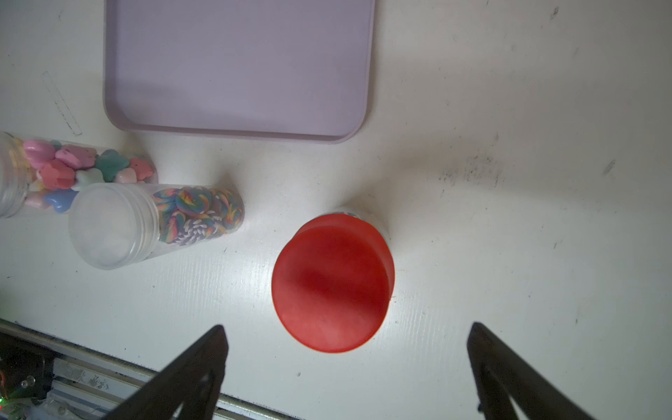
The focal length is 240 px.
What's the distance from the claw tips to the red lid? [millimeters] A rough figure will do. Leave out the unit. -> 33
